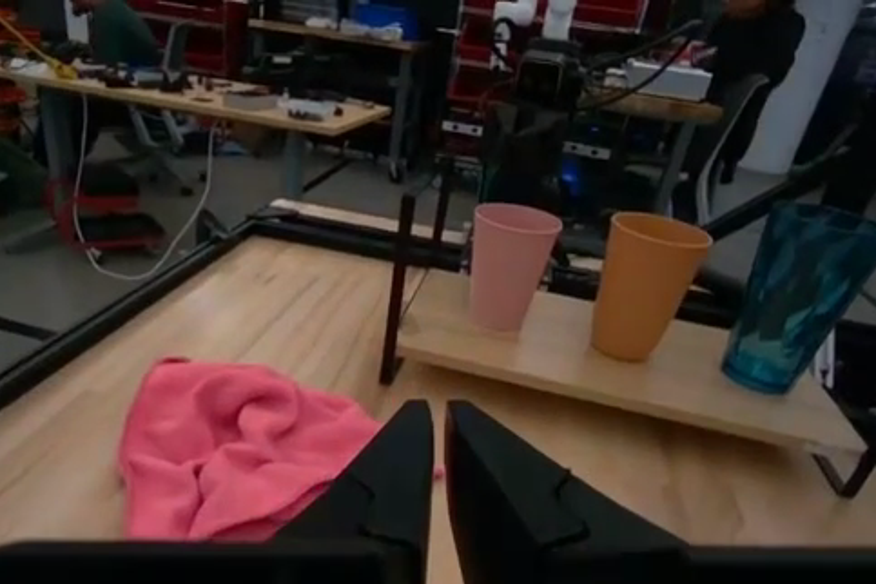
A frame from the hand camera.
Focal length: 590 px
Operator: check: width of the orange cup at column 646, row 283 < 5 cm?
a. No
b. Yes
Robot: a
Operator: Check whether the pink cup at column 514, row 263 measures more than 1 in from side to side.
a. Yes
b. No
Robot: a
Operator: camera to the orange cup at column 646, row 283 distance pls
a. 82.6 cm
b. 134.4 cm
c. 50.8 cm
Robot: c
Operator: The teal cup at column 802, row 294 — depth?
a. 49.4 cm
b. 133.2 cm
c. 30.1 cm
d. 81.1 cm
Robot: a
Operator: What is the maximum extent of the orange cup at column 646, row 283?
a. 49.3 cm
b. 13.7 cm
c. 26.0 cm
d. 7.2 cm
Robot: b
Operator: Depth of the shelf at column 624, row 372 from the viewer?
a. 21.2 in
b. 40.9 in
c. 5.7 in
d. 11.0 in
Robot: a
